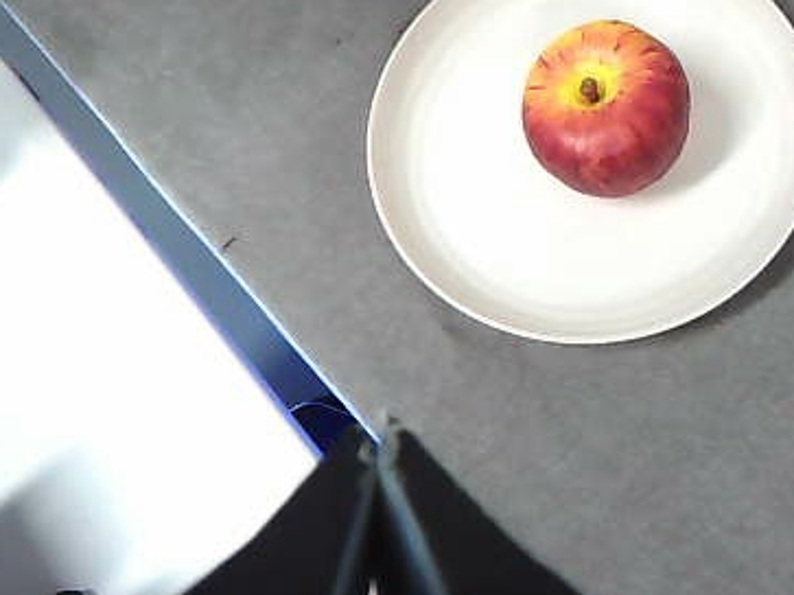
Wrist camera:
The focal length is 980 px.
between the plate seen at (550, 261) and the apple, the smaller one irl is the apple.
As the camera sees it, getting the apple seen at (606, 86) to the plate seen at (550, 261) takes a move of 1 in to the left, 3 in down and 2 in forward.
